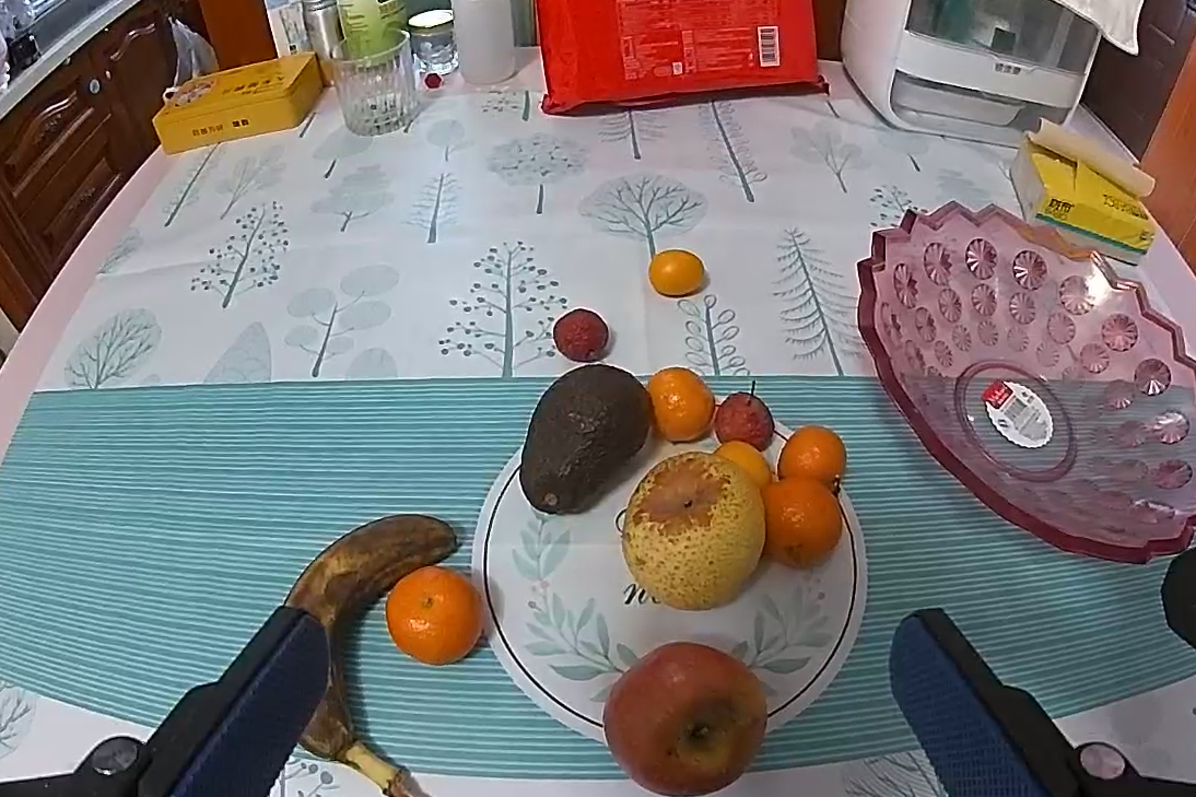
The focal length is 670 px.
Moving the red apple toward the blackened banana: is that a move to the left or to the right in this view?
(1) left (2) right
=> 1
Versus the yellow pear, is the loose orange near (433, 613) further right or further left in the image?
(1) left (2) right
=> 1
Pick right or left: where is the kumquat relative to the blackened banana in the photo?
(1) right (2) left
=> 1
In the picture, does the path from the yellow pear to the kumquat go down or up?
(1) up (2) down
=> 1
